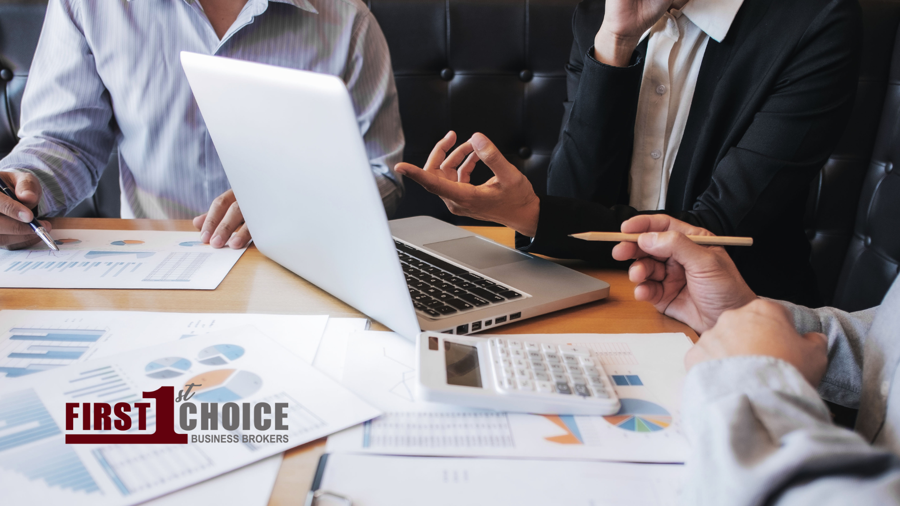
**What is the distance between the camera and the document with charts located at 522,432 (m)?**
0.487m

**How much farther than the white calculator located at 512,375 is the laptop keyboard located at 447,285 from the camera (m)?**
0.170m

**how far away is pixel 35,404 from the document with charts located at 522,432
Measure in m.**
0.347m

